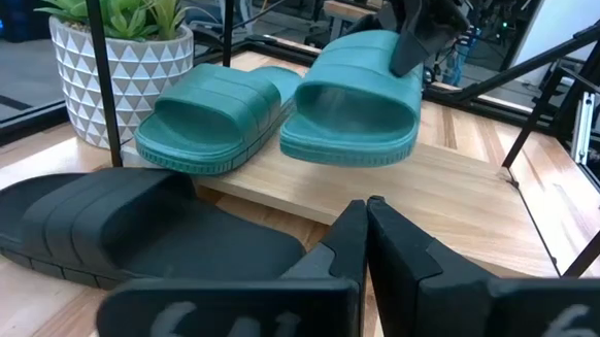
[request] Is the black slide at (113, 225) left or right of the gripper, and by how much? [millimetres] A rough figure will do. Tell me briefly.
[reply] Close to 153 mm to the left.
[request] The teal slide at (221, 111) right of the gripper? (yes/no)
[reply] No.
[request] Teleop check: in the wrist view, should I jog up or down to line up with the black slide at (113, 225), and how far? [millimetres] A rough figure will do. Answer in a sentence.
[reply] It's 61 mm down.
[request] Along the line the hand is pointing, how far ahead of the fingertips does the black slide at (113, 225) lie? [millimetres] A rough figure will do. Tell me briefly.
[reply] Roughly 90 mm.
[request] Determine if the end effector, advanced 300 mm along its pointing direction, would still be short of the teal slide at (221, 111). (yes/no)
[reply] No.
